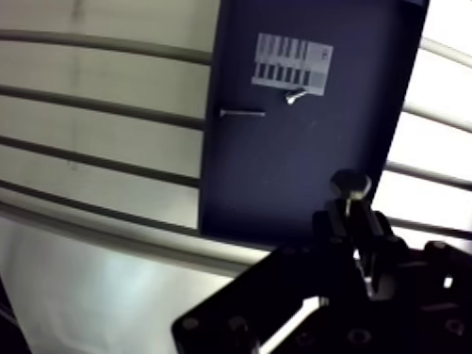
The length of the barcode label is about 5.0 cm.
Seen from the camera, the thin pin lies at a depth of 24.6 cm.
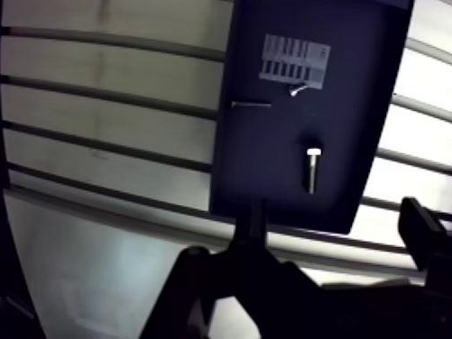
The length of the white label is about 5.0 cm.
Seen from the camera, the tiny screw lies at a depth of 26.3 cm.
